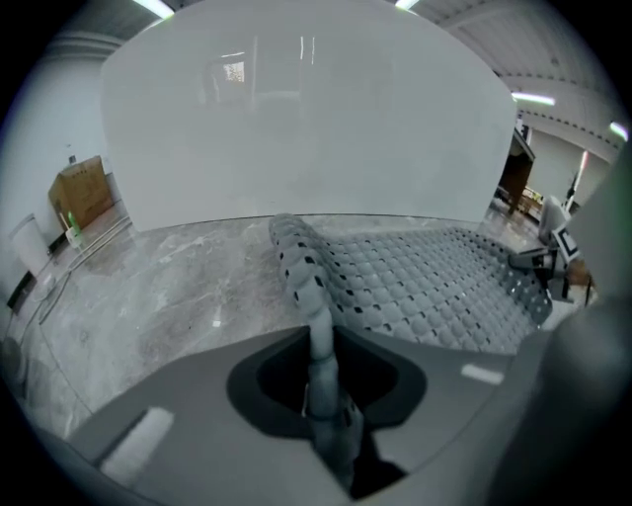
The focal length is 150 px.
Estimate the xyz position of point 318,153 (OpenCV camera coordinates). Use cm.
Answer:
(-0.4, -20.8, 28.2)

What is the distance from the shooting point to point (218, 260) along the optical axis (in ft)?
0.760

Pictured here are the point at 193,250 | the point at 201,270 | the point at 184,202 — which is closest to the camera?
the point at 201,270

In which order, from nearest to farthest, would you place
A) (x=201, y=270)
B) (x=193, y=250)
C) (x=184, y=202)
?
(x=201, y=270)
(x=193, y=250)
(x=184, y=202)

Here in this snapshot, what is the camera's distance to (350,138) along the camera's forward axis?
0.262 m

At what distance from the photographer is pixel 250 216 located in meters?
0.354

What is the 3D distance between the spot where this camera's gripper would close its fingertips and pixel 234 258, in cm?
20.7

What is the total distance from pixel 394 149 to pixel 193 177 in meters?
0.474

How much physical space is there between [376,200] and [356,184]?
0.071 meters

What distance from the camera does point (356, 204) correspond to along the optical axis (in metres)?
0.362

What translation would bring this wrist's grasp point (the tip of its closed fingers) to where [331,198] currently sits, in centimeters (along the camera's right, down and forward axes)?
(1.9, -18.4, 23.8)

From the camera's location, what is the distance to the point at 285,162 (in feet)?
0.952

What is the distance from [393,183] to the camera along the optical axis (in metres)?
0.332

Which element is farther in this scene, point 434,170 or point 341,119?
point 434,170

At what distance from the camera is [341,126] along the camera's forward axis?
0.810 feet

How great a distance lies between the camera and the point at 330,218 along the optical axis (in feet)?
1.191

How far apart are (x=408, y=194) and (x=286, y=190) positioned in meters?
0.315

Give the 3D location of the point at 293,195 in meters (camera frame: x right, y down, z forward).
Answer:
(-0.062, -0.135, 0.337)

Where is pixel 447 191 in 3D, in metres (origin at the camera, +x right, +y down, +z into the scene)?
(0.387, -0.186, 0.353)

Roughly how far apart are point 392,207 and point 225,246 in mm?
412

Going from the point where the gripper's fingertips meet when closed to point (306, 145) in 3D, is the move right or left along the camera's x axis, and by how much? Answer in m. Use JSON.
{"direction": "left", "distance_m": 0.036}

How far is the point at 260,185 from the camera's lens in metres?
0.313

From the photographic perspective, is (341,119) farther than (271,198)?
No

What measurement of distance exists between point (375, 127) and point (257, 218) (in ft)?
1.115

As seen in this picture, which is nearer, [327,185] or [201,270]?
[201,270]

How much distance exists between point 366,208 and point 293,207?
0.187 meters
